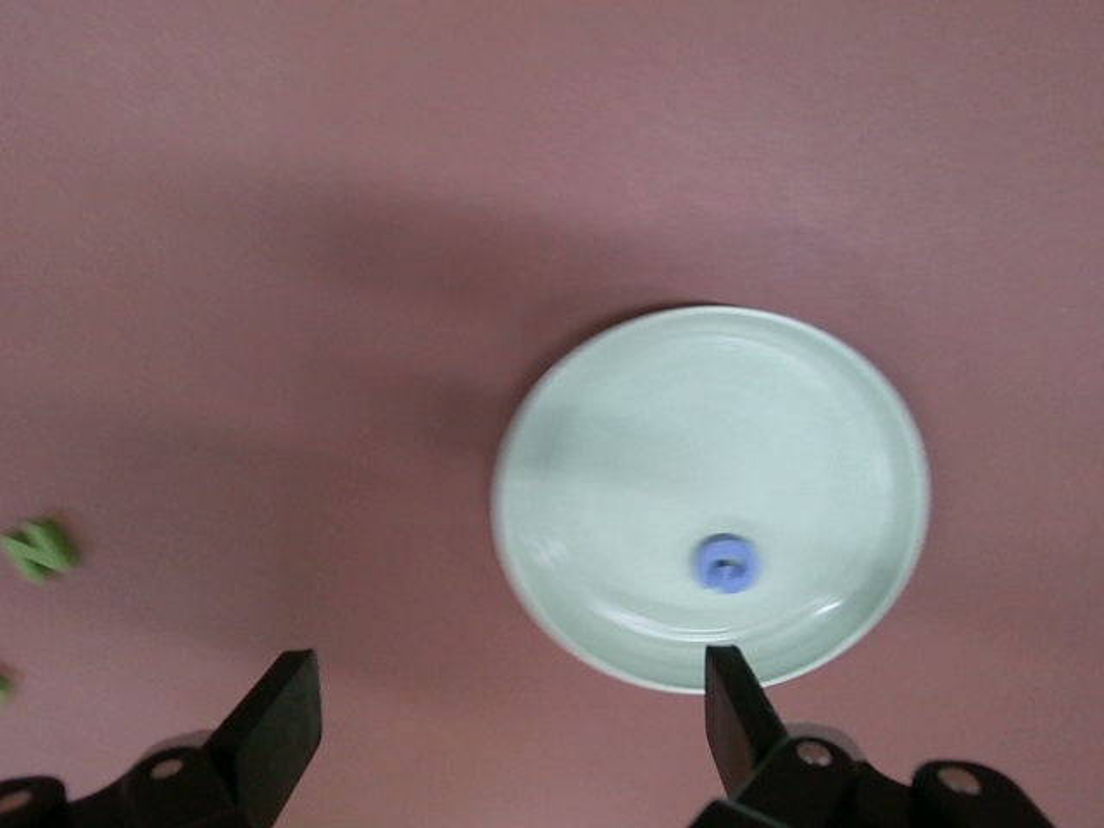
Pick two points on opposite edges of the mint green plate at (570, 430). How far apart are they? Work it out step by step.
True size ≈ 20.0 cm
Edges: (492, 500), (927, 500)
Size in pixels = 927 - 492 = 435 px
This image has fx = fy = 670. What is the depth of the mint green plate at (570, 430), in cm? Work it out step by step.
Depth = focal length · true size / size in pixels = 670 · 20.0 / 435 = 30.8 cm
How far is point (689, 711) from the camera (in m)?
0.375
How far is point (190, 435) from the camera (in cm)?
35.4
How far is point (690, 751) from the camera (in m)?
0.383
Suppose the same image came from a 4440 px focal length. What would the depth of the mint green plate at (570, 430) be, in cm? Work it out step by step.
Depth = focal length · true size / size in pixels = 4440 · 20.0 / 435 = 204.1 cm
